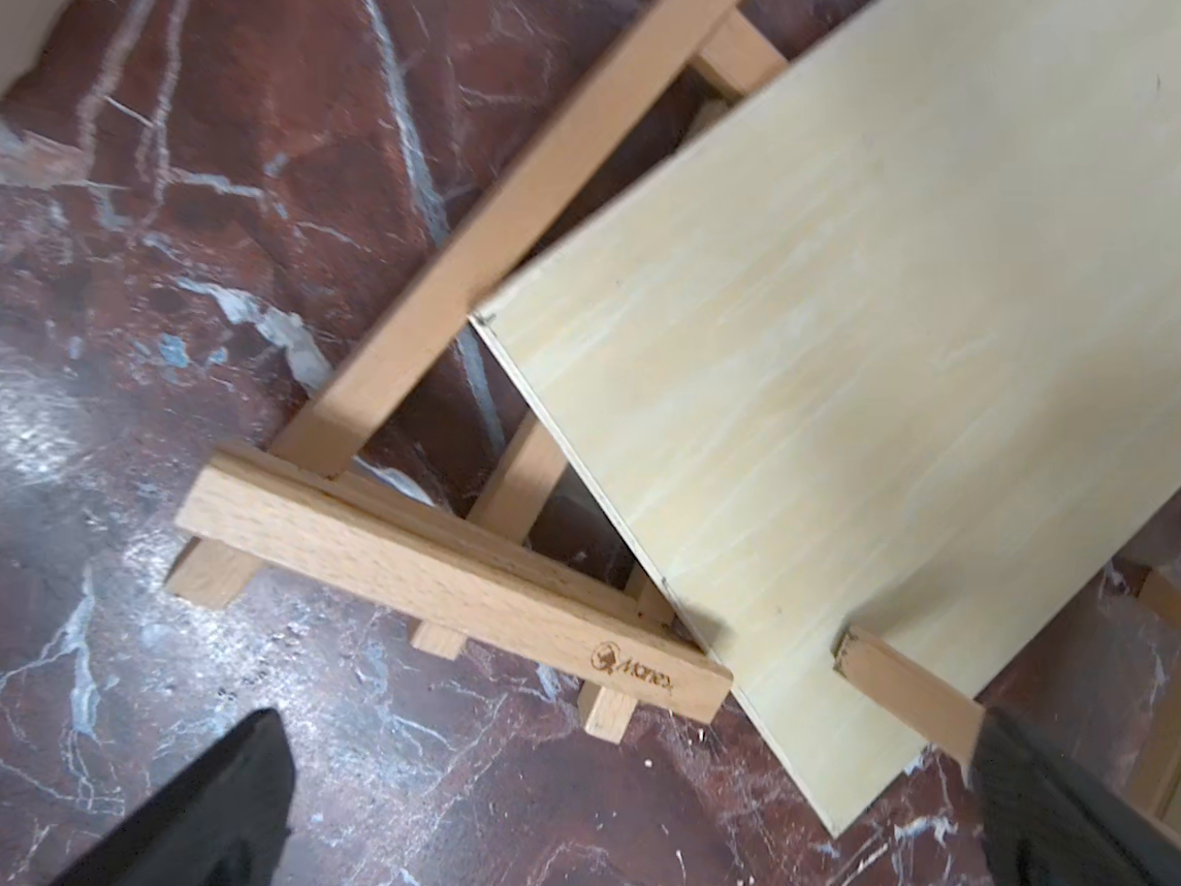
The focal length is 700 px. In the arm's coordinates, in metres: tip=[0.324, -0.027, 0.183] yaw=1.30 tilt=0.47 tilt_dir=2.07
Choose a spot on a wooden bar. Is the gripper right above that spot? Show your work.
Wooden bar: pixel (343, 531)
Where the gripper would land: (470, 428)
Gap right in the image ≈ -0.041 m
Gap up in the image ≈ -0.009 m
Image right, in the arm's axes = (cos(yaw), sin(yaw)) = (cos(1.30), sin(1.30)) = (0.267, 0.964)
Image up, in the arm's axes = (-sin(yaw), cos(yaw)) = (-0.964, 0.267)
Move = gap right · image right + gap up · image up = -0.041 · (0.267, 0.964) + (-0.009) · (-0.964, 0.267) = (-0.002, -0.042) m
New position = tip + move = (0.324, -0.027) + (-0.002, -0.042) = (0.322, -0.069) m
Distance to move = √((-0.002)² + (-0.042)²) = 0.042 m
Lined up (within 0.02 m)? 0.042 ≥ 0.02, so no
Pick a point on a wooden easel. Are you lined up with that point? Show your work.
Wooden easel: pixel (281, 505)
Where the gripper would land: (470, 428)
Gap right in the image ≈ -0.056 m
Gap up in the image ≈ 0.000 m
Image right, in the arm's axes = (cos(yaw), sin(yaw)) = (cos(1.30), sin(1.30)) = (0.267, 0.964)
Image up, in the arm's axes = (-sin(yaw), cos(yaw)) = (-0.964, 0.267)
Move = gap right · image right + gap up · image up = -0.056 · (0.267, 0.964) + 0.000 · (-0.964, 0.267) = (-0.015, -0.054) m
New position = tip + move = (0.324, -0.027) + (-0.015, -0.054) = (0.309, -0.081) m
Distance to move = √((-0.015)² + (-0.054)²) = 0.056 m
Lined up (within 0.02 m)? 0.056 ≥ 0.02, so no
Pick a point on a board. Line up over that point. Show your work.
Board: pixel (900, 342)
Where the gripper would land: (470, 428)
Gap right in the image ≈ 0.164 m
Gap up in the image ≈ 0.025 m
Image right, in the arm's axes = (cos(yaw), sin(yaw)) = (cos(1.30), sin(1.30)) = (0.267, 0.964)
Image up, in the arm's axes = (-sin(yaw), cos(yaw)) = (-0.964, 0.267)
Move = gap right · image right + gap up · image up = 0.164 · (0.267, 0.964) + 0.025 · (-0.964, 0.267) = (0.020, 0.165) m
New position = tip + move = (0.324, -0.027) + (0.020, 0.165) = (0.344, 0.138) m
Distance to move = √(0.020² + 0.165²) = 0.166 m
Lined up to begin with (within 0.02 m)? 0.166 ≥ 0.02, so no
